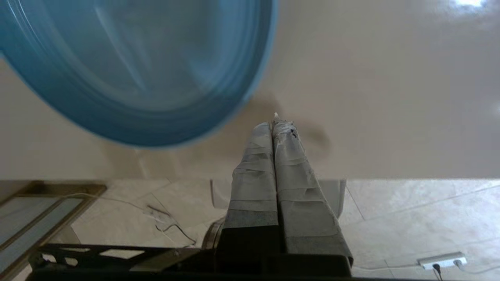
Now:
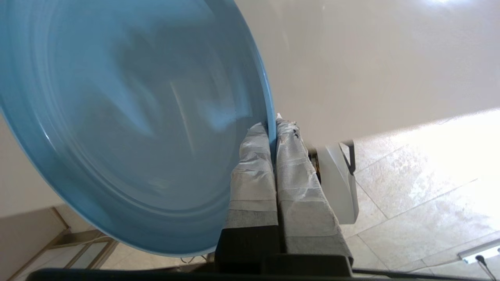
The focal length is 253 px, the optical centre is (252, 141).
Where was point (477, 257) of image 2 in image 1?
[434, 265]
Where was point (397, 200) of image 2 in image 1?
[376, 204]
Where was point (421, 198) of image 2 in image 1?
[399, 206]
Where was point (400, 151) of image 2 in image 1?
hidden
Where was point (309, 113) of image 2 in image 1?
[400, 145]
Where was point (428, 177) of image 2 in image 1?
[410, 188]
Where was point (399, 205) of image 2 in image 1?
[378, 209]
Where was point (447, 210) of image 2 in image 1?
[419, 220]
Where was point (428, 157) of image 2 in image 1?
hidden
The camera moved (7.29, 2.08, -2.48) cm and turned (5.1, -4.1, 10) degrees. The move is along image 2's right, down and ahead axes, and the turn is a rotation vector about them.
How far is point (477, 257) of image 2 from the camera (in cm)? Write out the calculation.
Match in image 1: (434, 265)
Lens distortion: small
With the camera's turn undone = (434, 265) rotated by (-5.1, 4.1, -10) degrees = (496, 263)
Parallax in x = 496 - 477 = 19 px
Pixels from centre = 496 - 252 = 244 px
Depth = (focal length × move right - pixels from centre × move ahead) / parallax = (253 × 7.29 - 244 × (-2.48)) / 19 = (1844.37 - (-605.12)) / 19 = 2449.49 / 19 = 128.9 cm
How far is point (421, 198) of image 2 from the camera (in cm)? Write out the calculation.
Match in image 1: (399, 206)
Lens distortion: small
With the camera's turn undone = (399, 206) rotated by (-5.1, 4.1, -10) degrees = (440, 204)
Parallax in x = 440 - 421 = 19 px
Pixels from centre = 440 - 252 = 188 px
Depth = (focal length × move right - pixels from centre × move ahead) / parallax = (253 × 7.29 - 188 × (-2.48)) / 19 = (1844.37 - (-466.24)) / 19 = 2310.61 / 19 = 121.6 cm
